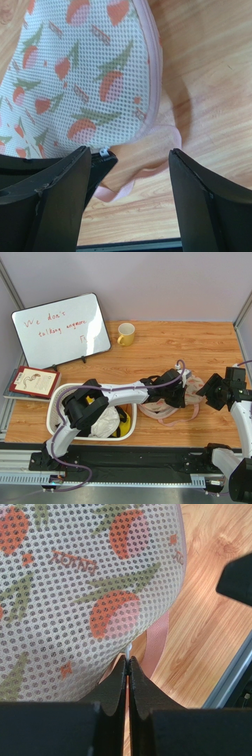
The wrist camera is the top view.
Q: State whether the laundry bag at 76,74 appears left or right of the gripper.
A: Left.
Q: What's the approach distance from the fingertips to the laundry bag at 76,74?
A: 79 mm.
